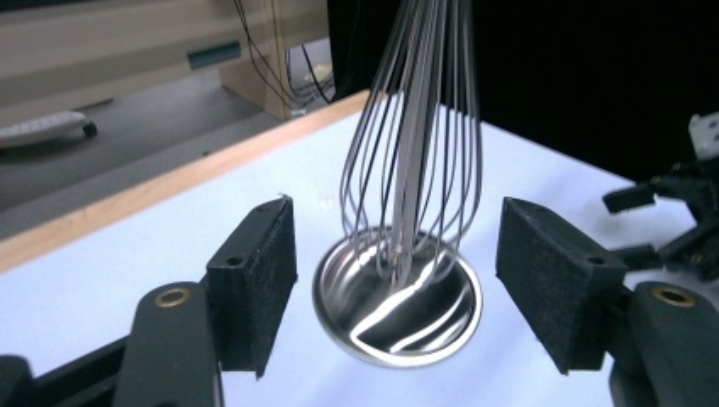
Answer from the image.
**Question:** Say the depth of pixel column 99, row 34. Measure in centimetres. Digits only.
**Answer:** 110.3

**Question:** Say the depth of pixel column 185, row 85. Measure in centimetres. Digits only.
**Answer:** 203.2

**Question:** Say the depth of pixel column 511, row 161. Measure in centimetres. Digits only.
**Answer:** 47.3

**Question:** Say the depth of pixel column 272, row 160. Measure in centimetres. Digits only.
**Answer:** 46.8

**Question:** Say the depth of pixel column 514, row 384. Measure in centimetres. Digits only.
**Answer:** 26.2

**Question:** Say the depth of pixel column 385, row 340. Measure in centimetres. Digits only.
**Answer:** 28.3

